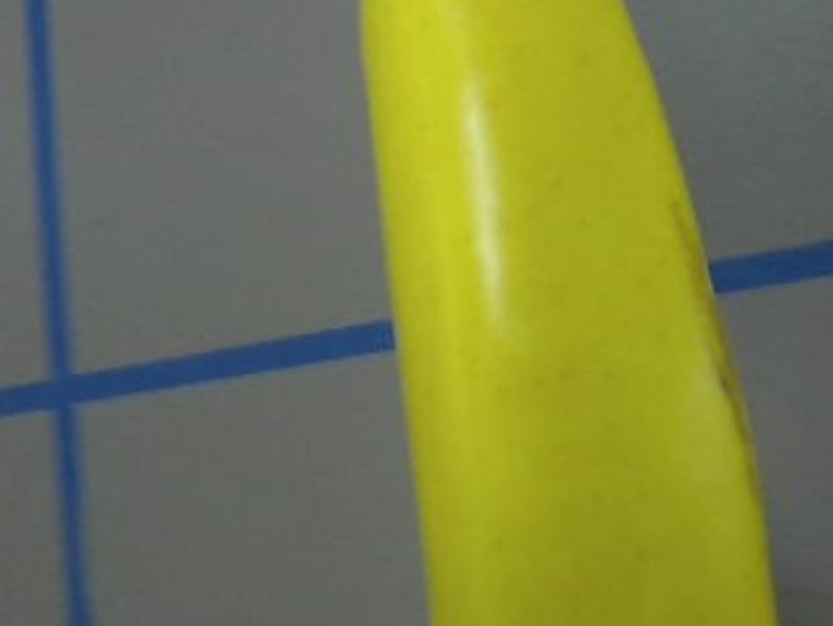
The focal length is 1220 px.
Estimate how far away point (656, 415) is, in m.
0.127
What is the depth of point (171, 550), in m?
0.413
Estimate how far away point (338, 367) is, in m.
0.404
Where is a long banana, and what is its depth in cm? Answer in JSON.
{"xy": [603, 624], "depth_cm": 12.1}
